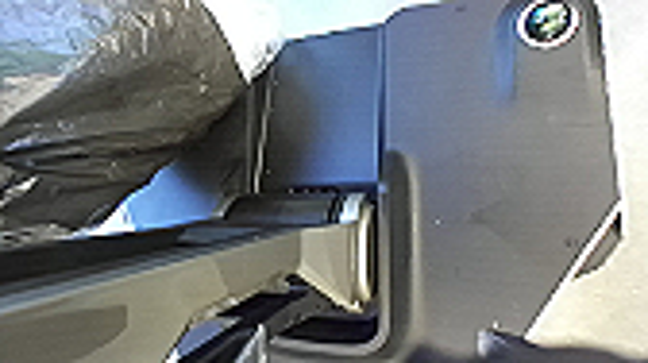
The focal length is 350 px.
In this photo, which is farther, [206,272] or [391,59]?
[391,59]

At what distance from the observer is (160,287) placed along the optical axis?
144 millimetres

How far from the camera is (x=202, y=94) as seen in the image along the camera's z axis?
1.303 ft

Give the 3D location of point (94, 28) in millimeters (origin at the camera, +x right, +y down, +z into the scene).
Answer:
(-196, -131, 299)

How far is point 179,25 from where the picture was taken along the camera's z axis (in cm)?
33.9

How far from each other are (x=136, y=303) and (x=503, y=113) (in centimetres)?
38.5

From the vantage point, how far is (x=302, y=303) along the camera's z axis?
0.918 feet

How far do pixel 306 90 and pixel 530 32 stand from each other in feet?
0.91

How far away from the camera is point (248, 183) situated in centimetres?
49.3

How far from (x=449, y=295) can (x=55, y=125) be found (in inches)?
16.06

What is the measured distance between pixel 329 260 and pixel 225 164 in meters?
0.27

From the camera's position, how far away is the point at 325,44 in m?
0.50

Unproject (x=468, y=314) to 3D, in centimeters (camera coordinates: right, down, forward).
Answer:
(15.2, 14.0, 36.4)

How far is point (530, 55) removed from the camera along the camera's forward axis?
37.8cm

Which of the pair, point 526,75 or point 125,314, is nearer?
point 125,314

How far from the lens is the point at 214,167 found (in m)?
0.51

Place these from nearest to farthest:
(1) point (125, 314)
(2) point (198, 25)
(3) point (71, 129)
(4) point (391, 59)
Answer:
(1) point (125, 314)
(3) point (71, 129)
(2) point (198, 25)
(4) point (391, 59)

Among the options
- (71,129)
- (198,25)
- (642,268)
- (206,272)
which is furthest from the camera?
(642,268)

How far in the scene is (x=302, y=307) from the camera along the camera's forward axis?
0.920 ft

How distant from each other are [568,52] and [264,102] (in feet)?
1.24

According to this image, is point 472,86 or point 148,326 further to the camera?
point 472,86

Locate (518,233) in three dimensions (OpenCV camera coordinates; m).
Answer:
(0.204, 0.055, 0.362)

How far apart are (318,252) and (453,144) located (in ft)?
0.70
